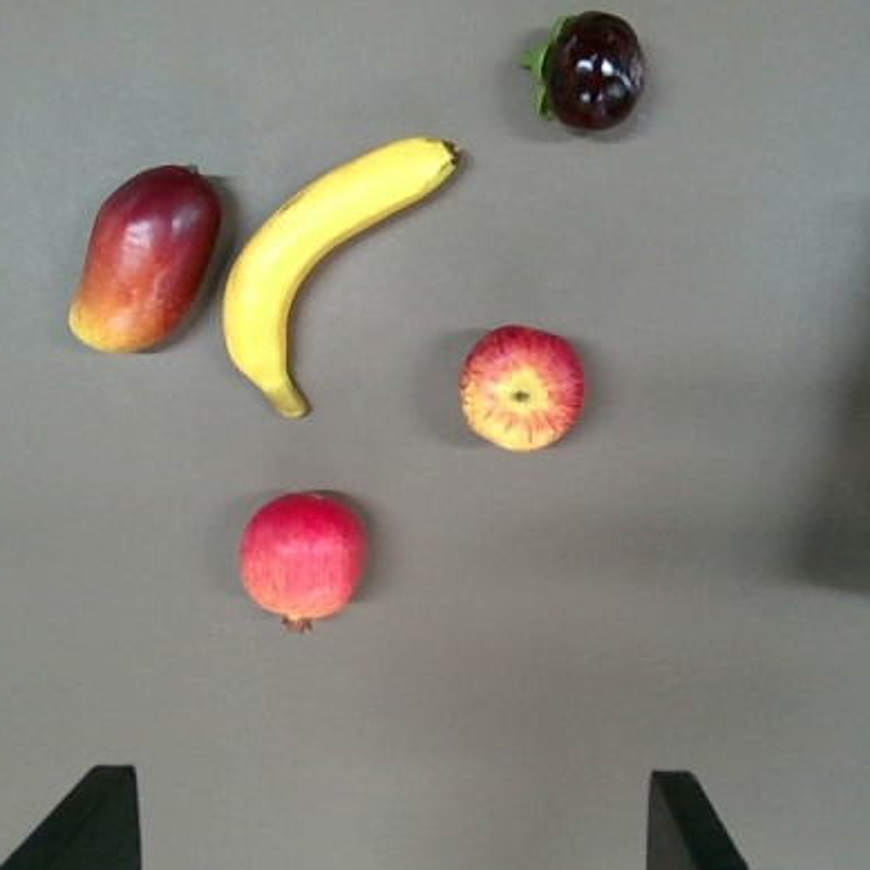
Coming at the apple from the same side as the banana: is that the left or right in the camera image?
left

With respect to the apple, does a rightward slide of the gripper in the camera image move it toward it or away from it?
toward it

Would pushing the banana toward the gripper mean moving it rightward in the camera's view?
yes

